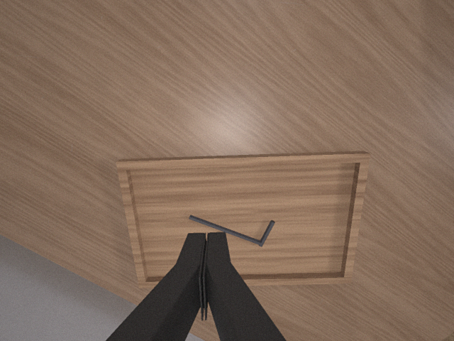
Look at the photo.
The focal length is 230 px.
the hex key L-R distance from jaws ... 2.2 cm to the right.
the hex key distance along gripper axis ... 8.3 cm.
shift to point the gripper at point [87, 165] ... 11.6 cm to the left, 2.8 cm up.
